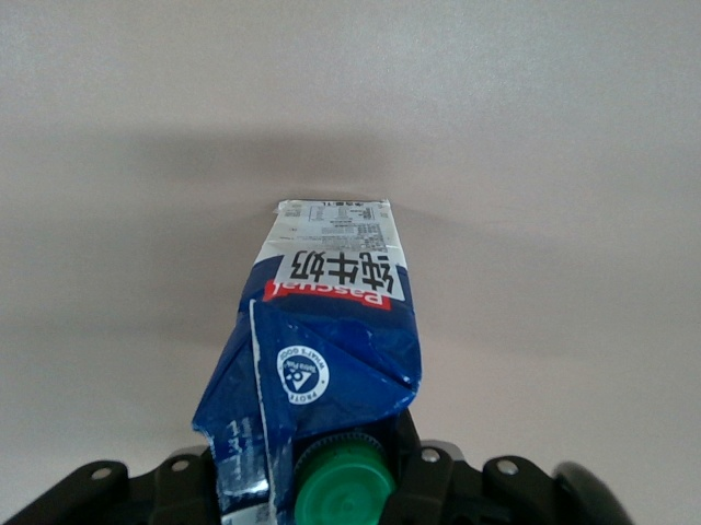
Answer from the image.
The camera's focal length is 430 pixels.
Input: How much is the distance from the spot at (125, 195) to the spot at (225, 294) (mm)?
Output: 95 mm.
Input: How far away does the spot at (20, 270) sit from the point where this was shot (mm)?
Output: 305 mm.
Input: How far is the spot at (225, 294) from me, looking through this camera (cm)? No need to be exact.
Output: 31 cm.
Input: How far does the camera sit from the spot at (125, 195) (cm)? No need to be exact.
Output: 29 cm.
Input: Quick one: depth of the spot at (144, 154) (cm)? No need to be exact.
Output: 28 cm.
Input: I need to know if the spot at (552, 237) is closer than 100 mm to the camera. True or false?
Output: False.
